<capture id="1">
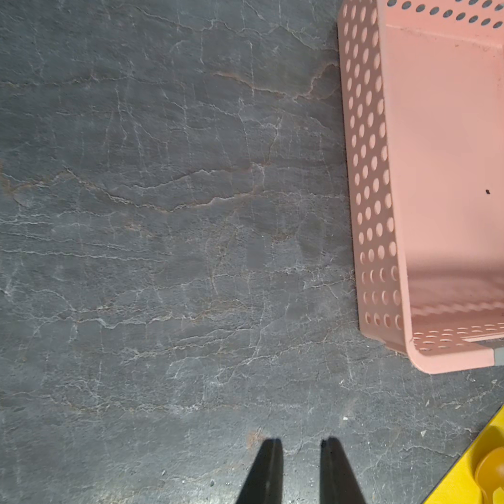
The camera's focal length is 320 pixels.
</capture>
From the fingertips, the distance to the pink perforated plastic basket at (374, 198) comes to 179 mm.
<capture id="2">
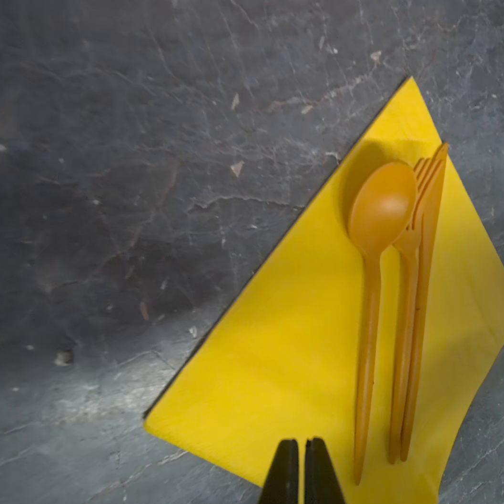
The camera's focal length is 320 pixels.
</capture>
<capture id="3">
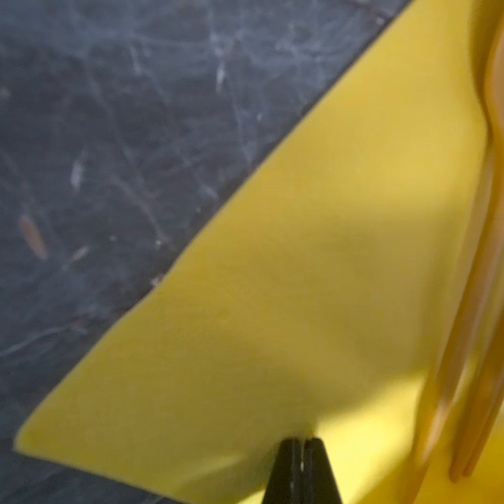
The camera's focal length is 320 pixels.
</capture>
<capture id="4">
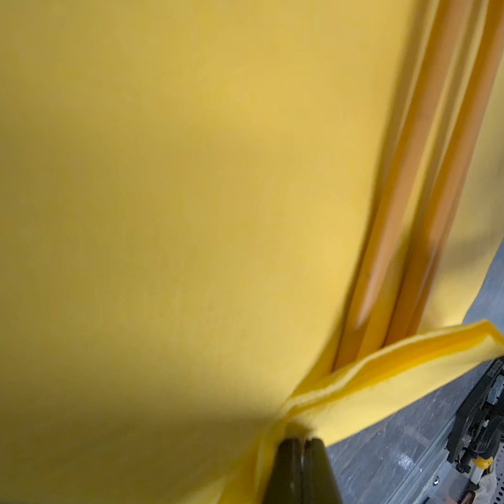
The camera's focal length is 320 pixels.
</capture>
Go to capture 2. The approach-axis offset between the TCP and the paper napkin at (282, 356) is 66 mm.
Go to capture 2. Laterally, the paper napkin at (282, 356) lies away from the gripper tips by 7 mm left.
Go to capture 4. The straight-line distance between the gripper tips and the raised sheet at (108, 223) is 81 mm.
